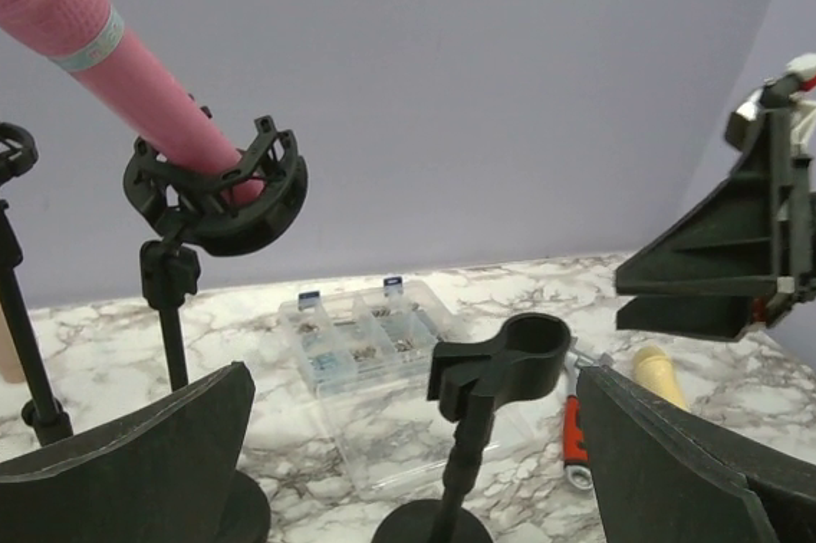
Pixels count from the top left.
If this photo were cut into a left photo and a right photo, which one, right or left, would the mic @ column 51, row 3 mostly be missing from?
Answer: right
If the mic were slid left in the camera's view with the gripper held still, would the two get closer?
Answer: no
